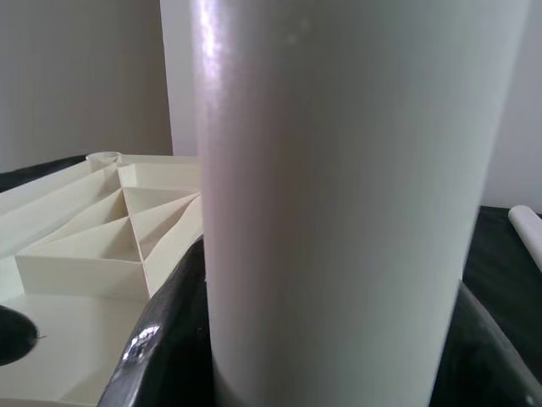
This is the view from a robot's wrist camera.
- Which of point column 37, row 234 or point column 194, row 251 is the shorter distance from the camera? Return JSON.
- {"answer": "point column 194, row 251"}
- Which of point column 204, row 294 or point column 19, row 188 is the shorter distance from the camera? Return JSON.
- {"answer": "point column 204, row 294"}
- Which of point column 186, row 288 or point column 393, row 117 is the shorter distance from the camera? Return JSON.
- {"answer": "point column 393, row 117"}
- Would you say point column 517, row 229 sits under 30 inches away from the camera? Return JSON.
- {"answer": true}
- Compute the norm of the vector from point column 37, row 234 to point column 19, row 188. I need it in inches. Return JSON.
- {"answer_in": 4.9}
